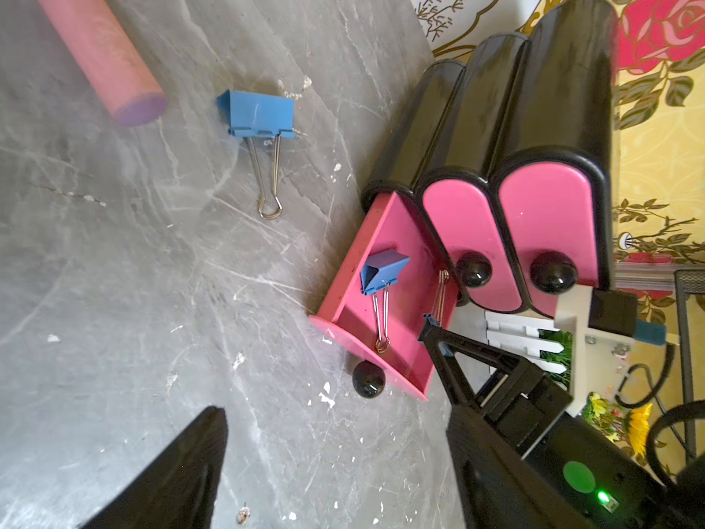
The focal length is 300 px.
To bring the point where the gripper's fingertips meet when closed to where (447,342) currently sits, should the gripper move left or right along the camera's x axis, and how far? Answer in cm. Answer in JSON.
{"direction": "right", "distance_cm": 8.5}

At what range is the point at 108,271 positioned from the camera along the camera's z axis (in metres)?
0.145

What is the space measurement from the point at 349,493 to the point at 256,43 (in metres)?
0.379

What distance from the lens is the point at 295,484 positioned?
24.4cm

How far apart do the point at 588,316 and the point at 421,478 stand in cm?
30.4

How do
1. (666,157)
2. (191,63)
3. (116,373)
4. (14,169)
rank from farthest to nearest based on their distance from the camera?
(666,157)
(191,63)
(116,373)
(14,169)

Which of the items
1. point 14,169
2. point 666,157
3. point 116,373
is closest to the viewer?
point 14,169

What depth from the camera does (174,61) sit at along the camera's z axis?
0.166 m

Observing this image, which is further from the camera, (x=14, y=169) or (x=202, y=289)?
(x=202, y=289)

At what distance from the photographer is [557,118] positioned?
0.196 meters

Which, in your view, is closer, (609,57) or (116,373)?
(116,373)

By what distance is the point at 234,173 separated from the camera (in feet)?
0.646

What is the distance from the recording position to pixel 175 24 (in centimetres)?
16.6

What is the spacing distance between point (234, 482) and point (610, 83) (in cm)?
37.6

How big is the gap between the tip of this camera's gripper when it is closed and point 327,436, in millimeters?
200

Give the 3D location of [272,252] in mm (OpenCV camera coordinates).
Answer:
(-62, -9, 222)

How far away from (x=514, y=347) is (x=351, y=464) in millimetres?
409

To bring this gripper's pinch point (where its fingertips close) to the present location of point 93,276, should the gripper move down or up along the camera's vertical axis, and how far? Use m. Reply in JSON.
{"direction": "up", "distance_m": 0.042}

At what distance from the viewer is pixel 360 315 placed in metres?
0.287

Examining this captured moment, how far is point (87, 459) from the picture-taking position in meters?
0.142

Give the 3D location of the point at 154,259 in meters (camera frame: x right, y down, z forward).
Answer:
(-0.114, -0.003, 0.162)

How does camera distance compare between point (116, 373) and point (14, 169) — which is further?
point (116, 373)

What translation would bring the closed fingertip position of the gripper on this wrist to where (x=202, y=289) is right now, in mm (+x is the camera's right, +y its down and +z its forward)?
(-90, -33, 86)

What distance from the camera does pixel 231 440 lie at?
20.0 centimetres

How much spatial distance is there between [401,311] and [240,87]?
0.835 feet

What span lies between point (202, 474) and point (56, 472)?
0.120 meters

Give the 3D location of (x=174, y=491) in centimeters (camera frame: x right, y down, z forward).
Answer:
(-4.1, 4.9, 6.6)
